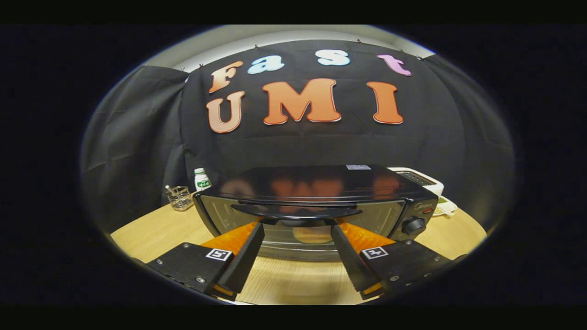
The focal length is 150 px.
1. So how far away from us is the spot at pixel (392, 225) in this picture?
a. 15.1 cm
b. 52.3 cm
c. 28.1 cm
a.
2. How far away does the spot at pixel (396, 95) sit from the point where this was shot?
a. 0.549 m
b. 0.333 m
a.
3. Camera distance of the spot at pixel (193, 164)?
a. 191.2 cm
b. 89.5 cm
b.
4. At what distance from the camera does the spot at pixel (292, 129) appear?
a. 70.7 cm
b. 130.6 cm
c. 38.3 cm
a.
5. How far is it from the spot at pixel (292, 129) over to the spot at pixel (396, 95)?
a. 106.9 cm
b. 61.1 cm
b.
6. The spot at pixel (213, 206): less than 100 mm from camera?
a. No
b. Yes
a.
